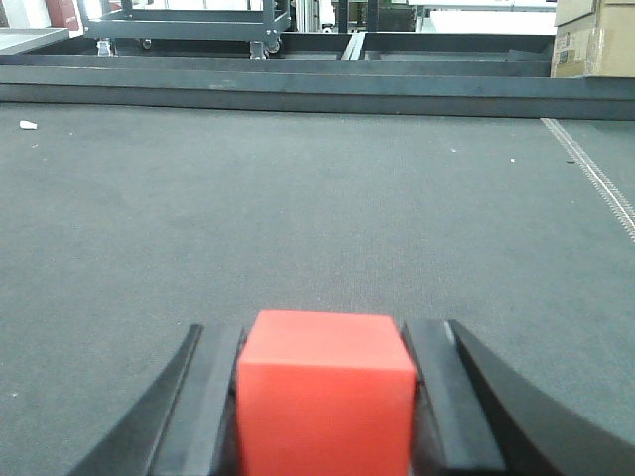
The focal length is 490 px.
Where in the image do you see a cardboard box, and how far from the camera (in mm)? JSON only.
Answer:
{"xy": [592, 41], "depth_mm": 864}

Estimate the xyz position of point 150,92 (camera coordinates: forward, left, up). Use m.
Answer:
(1.015, 0.346, 0.263)

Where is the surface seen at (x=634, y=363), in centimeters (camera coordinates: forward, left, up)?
(42.5, -27.2, -12.4)

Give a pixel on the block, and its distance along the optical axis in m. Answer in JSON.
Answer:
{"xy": [326, 398], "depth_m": 0.089}

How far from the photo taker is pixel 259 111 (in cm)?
99.9

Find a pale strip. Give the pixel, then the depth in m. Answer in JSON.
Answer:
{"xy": [595, 178], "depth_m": 0.717}

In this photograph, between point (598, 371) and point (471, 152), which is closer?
point (598, 371)

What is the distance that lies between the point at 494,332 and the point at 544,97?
24.11 inches

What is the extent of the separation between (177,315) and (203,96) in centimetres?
63.3

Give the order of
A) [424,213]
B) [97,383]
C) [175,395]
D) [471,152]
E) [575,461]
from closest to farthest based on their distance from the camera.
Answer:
[575,461], [175,395], [97,383], [424,213], [471,152]

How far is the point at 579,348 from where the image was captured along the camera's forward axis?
44.1cm

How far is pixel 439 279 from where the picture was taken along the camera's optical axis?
1.732 feet

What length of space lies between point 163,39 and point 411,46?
0.863 m

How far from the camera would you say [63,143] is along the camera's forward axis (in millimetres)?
866

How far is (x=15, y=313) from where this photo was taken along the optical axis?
0.488 m

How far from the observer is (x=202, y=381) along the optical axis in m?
0.088

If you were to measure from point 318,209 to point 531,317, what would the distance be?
296 millimetres

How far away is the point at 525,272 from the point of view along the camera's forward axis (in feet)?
1.757

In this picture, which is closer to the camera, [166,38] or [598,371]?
[598,371]

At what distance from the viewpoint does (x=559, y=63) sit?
1.014 m
